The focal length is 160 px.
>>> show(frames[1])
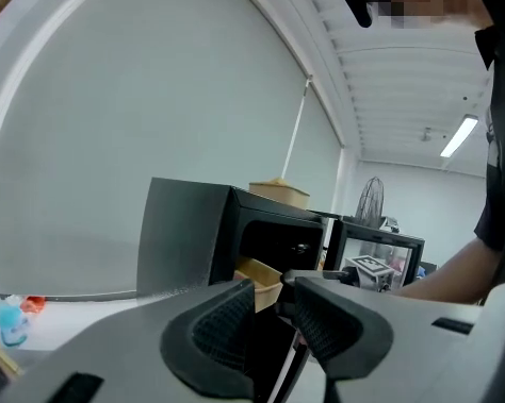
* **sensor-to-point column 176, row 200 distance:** 0.25 meters
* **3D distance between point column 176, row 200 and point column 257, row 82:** 1.15 meters
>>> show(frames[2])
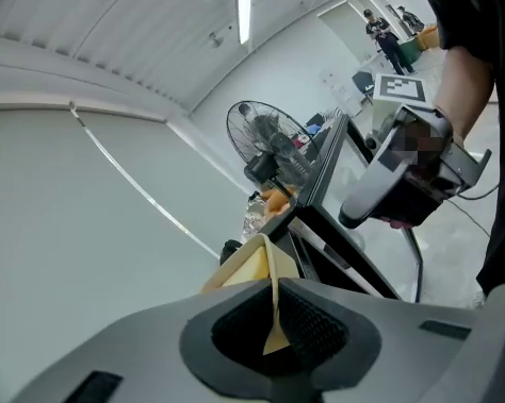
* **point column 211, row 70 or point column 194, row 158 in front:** Point column 194, row 158
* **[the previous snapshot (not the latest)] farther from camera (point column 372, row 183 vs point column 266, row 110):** Point column 266, row 110
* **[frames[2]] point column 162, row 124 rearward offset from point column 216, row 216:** 0.64 meters
